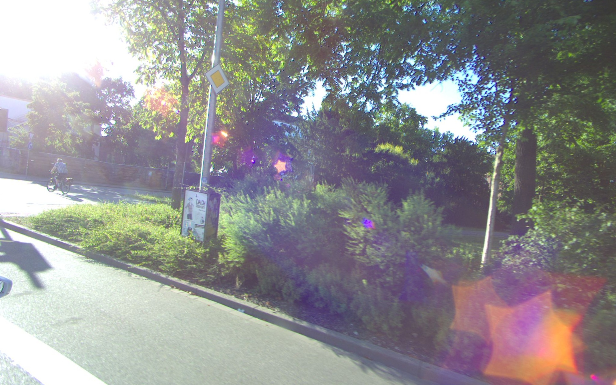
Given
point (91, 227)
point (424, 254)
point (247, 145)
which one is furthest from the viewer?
point (247, 145)

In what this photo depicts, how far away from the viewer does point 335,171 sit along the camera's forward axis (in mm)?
22050

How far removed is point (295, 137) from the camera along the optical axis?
82.9ft

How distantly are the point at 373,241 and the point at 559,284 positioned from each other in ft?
8.40

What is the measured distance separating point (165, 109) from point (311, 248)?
696 centimetres

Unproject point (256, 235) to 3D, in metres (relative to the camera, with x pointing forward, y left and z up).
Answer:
(4.65, 0.78, -0.49)

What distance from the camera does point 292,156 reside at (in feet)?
74.7

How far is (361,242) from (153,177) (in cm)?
3573

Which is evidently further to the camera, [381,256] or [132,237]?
[132,237]

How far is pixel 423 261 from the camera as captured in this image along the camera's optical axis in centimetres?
356

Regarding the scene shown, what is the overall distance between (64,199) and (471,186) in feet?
118

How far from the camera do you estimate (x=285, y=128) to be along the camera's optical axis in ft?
58.0

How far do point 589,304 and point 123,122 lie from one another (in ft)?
204

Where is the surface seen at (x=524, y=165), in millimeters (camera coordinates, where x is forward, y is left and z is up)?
(11068, -7524, 1209)

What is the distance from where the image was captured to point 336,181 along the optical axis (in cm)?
2322

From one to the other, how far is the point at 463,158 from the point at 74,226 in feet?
120

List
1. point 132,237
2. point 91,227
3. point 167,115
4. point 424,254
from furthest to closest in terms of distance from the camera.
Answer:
1. point 167,115
2. point 91,227
3. point 132,237
4. point 424,254

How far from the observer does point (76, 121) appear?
30.8 m

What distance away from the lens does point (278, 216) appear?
4.69m

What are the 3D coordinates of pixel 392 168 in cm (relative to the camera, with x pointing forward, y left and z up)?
(2727, -719, 272)

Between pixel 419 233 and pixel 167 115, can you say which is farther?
pixel 167 115

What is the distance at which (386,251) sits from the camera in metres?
3.68

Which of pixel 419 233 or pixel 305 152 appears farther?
pixel 305 152
